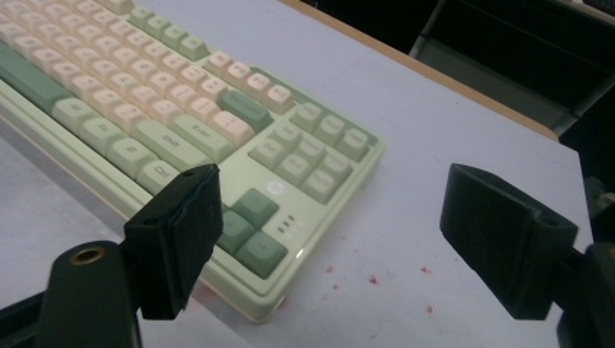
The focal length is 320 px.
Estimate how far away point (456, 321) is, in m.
0.188
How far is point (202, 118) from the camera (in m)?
0.205
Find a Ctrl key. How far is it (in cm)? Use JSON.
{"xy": [157, 174], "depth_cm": 16.5}
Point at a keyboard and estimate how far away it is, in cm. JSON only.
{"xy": [135, 103], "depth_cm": 20.1}
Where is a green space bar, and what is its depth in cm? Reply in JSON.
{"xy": [22, 76], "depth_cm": 18.9}
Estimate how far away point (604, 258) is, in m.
0.060
